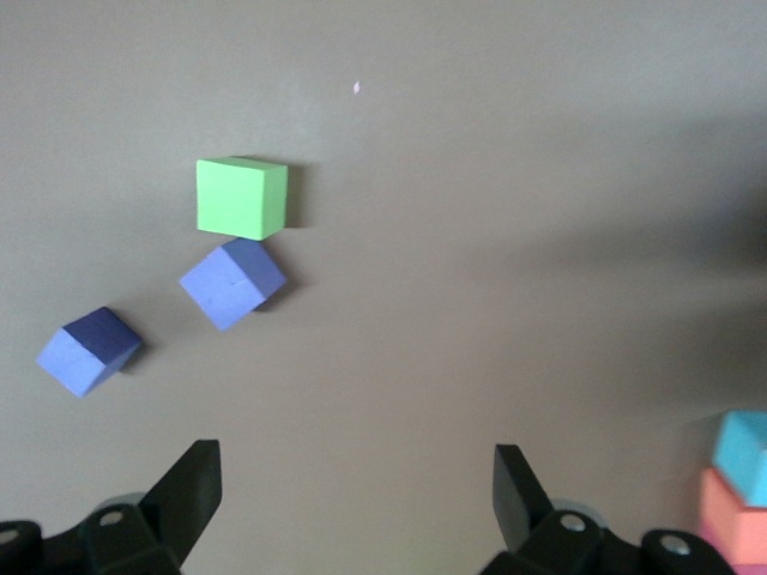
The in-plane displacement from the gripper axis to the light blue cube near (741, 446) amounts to 34 cm right and 10 cm down.
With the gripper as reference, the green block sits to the left.
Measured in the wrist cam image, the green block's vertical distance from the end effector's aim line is 13 cm up.
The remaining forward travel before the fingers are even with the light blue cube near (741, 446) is 26 cm.
